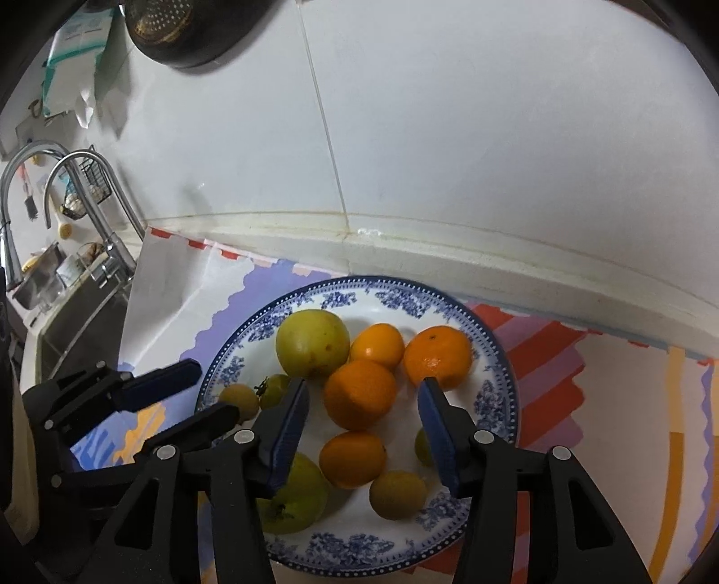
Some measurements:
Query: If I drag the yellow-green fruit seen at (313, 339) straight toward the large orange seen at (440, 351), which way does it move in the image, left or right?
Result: Right
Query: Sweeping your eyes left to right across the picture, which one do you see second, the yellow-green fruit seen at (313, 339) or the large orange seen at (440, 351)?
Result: The large orange
